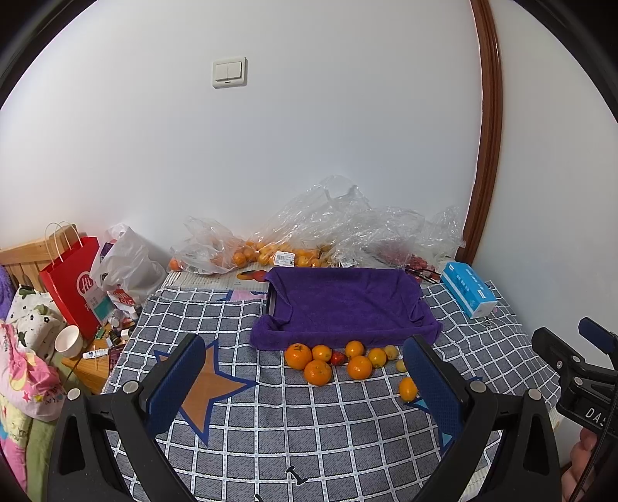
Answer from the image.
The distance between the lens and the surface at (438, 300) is twenty inches.
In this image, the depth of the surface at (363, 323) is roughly eighteen inches.
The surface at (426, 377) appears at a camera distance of three inches.
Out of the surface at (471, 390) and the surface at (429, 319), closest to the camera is the surface at (471, 390).
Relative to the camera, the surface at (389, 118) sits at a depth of twenty inches.
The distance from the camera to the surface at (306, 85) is eighteen inches.
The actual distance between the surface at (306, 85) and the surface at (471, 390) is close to twenty-five inches.
